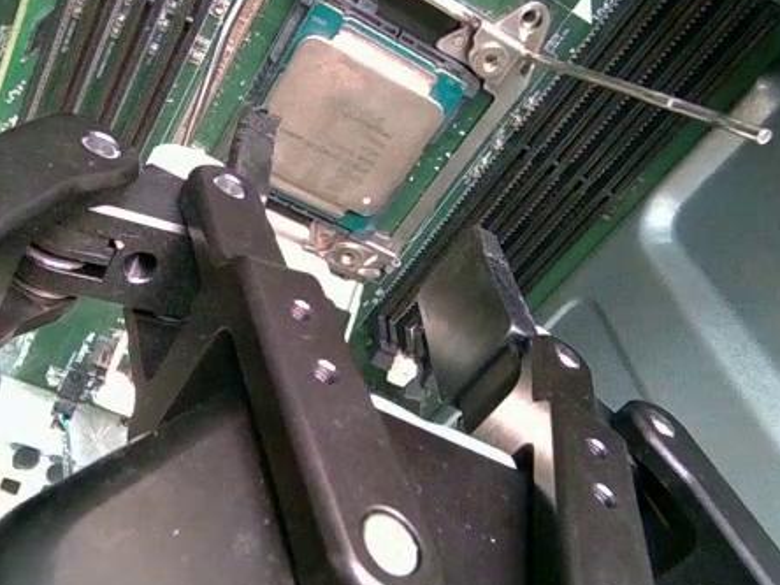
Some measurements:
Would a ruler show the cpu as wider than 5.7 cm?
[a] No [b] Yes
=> a
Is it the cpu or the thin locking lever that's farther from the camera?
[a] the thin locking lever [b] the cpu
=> b
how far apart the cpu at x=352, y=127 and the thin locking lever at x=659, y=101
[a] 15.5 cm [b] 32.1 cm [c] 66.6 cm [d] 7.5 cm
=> d
